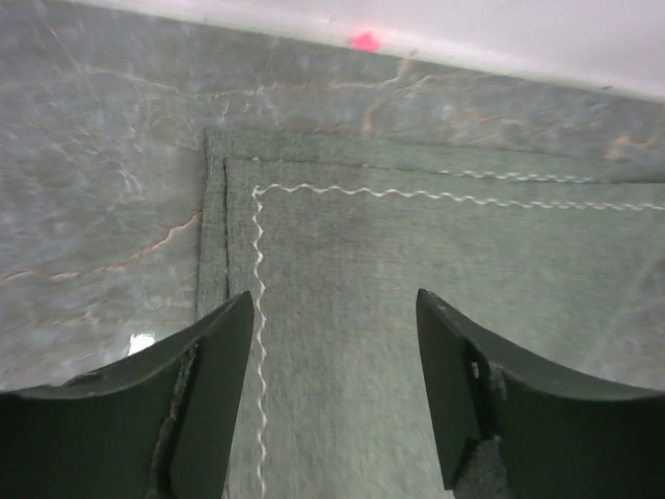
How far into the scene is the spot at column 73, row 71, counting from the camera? 0.245 m
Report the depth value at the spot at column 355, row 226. 0.299 m
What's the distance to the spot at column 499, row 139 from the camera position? 0.347 m
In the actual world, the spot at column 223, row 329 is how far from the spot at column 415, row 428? 0.239 m
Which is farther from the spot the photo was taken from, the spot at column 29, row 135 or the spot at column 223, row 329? the spot at column 29, row 135
